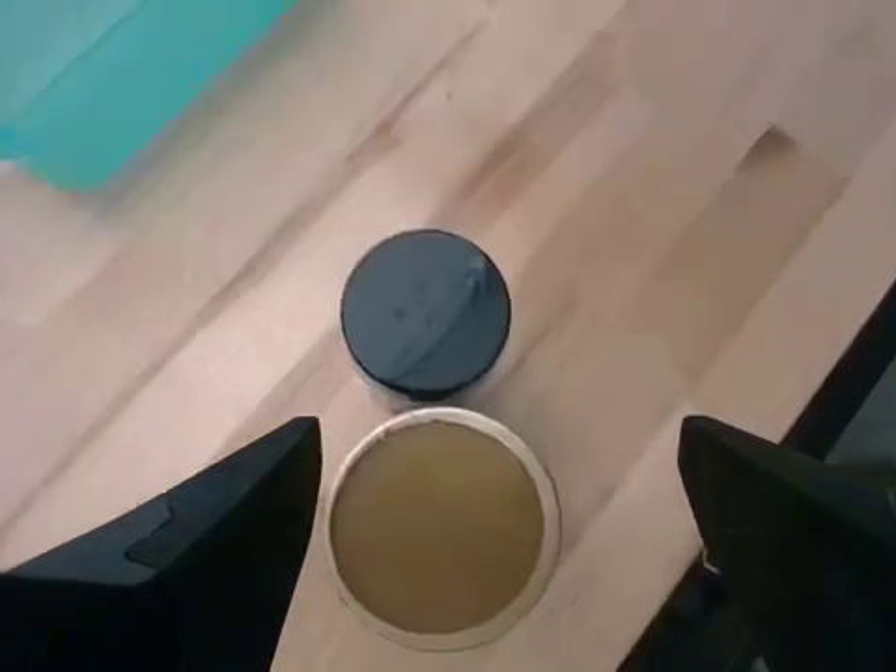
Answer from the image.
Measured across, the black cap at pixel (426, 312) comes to 4 centimetres.
